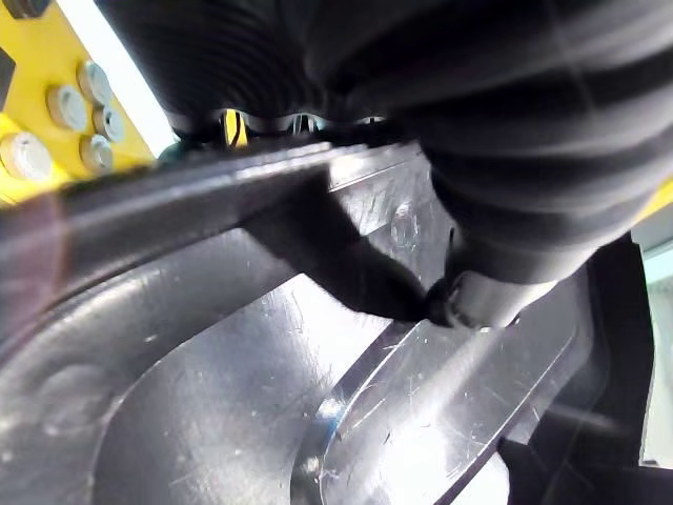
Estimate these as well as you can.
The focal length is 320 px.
<question>Of the two, pixel (51, 285) and pixel (266, 438), which one is farther back?</question>
<answer>Pixel (266, 438)</answer>
<question>How far off is pixel (453, 295) from pixel (51, 285) in centimeters? No need to be exact. Don't use digits.</question>
<answer>Nine centimetres</answer>
<question>What depth would a depth sensor at the camera report for pixel (308, 399) in centimeters? No need to be exact. Don't use digits.</question>
<answer>Eleven centimetres</answer>
<question>Pixel (266, 438) from pixel (274, 267), distance in centimeters? No need to be exact. Don't use digits.</question>
<answer>Five centimetres</answer>
<question>Are the camera and pixel (25, 320) separated by more than 3.6 centimetres?</question>
<answer>Yes</answer>
<question>Straight-line distance, pixel (308, 399) to pixel (196, 428) in centimeters? No need to be exact. Don't use digits.</question>
<answer>Four centimetres</answer>
<question>Give the depth of pixel (274, 267) relative to the camera. In centimeters, please. No need to be exact. Don't use digits.</question>
<answer>Ten centimetres</answer>
